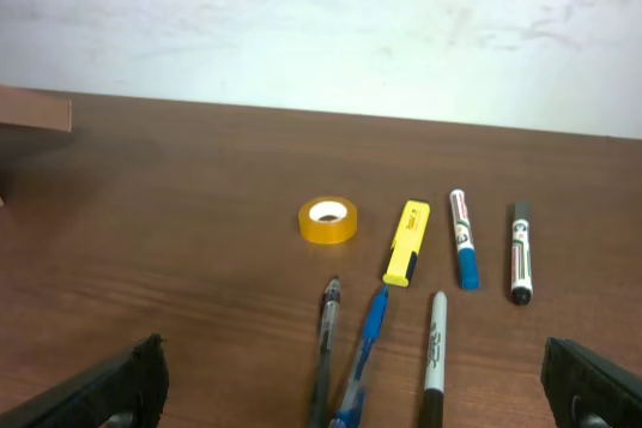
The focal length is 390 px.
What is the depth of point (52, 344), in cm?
27.5
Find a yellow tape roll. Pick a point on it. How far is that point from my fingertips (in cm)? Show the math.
Where the fingertips would meet: at (357, 357), depth ~ 9.5 cm
Yellow tape roll: at (328, 211), depth ~ 38.3 cm
Ahead = object depth - fingertip depth = 38.3 - 9.5 = 28.8 cm
Right of the fingertips ~ -2.9 cm
Down from the fingertips ~ -3.8 cm
Total distance = sqrt(ahead**2 + right**2 + down**2) = sqrt(28.8**2 + (-2.9)**2 + (-3.8)**2) = 29.2 cm
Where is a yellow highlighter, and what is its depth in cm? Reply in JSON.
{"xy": [411, 231], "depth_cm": 36.2}
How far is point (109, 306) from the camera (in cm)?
30.4
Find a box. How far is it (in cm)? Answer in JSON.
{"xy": [11, 107], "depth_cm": 35.3}
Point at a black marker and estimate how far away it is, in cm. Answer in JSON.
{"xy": [437, 339], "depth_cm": 27.4}
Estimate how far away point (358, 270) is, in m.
0.34
